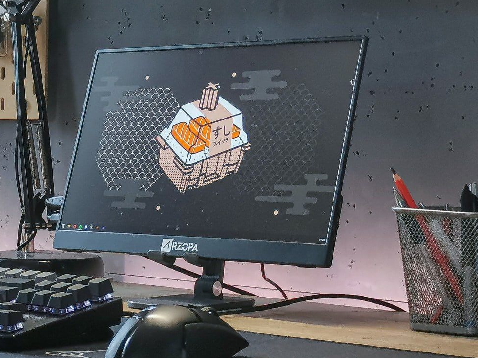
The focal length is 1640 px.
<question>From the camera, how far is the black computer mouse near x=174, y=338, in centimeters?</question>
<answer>~128 centimeters</answer>
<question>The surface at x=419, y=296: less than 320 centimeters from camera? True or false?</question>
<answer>true</answer>
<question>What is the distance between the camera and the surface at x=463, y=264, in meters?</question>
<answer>~1.52 meters</answer>
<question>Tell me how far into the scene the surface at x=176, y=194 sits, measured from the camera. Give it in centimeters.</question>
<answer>~173 centimeters</answer>
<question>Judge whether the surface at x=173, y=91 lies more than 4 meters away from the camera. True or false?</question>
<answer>false</answer>
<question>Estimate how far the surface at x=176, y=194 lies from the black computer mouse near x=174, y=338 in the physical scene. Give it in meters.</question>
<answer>~0.46 meters</answer>
